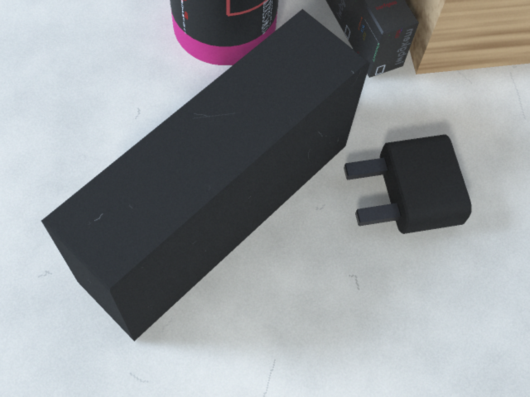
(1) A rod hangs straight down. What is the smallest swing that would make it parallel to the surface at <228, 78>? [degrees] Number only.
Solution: 90
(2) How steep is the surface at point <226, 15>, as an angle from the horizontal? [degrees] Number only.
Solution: 90
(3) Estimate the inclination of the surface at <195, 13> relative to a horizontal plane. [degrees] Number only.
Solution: 90
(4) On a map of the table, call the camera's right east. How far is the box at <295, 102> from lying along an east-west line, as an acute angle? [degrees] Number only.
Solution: 46
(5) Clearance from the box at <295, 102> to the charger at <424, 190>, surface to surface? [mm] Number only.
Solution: 8
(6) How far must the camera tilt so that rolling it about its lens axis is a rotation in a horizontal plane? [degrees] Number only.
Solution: 25
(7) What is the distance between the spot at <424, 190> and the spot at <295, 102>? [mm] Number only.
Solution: 76
